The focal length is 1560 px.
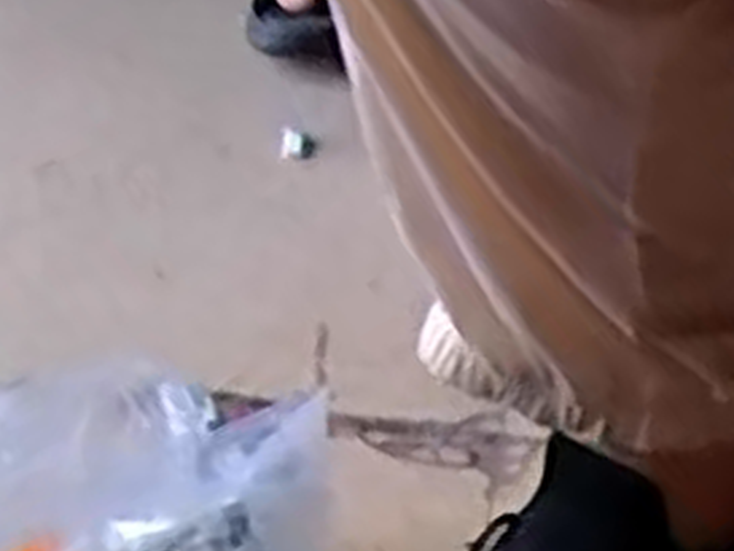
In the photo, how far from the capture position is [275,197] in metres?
0.86

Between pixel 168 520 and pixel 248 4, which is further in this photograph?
pixel 248 4

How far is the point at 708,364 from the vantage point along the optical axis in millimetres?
498

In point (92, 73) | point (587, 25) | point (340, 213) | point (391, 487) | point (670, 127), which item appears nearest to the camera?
point (587, 25)

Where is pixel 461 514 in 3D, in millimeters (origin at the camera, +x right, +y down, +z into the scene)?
(40, 101, 665)

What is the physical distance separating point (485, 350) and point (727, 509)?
0.12m

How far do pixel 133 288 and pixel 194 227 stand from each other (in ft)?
0.21

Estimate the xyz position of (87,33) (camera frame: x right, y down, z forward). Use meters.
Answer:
(-0.179, -0.155, 0.988)

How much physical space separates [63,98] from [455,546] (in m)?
0.42

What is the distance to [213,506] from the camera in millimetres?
490

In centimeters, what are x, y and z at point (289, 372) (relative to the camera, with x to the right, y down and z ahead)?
(-3.7, 4.6, 74.3)

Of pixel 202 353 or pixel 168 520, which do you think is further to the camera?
pixel 202 353

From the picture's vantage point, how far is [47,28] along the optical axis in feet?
3.20

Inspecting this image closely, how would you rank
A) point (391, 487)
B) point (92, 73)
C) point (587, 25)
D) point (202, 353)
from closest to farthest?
point (587, 25) < point (391, 487) < point (202, 353) < point (92, 73)

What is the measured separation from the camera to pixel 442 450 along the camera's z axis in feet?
2.29

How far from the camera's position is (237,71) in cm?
95.4

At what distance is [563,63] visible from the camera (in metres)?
0.40

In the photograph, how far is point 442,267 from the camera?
49.5 cm

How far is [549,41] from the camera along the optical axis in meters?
0.40

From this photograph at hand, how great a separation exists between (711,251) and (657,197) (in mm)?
41

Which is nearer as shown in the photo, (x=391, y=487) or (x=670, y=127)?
(x=670, y=127)

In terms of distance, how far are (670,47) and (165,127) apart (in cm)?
54.2

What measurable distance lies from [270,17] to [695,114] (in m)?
0.54
